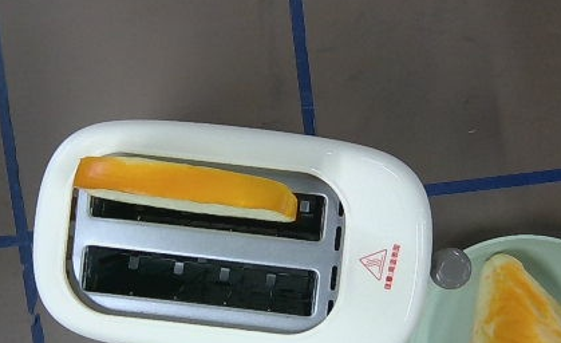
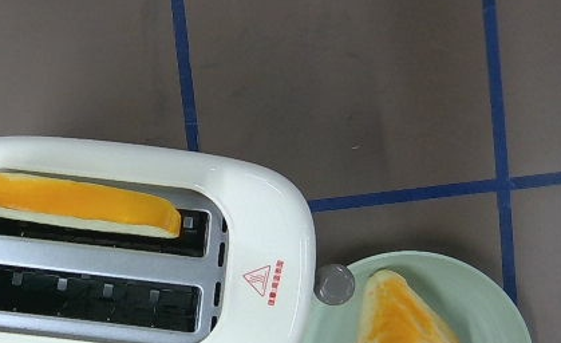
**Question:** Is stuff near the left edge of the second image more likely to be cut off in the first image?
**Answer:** No

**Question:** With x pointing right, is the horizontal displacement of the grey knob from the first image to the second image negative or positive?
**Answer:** Negative

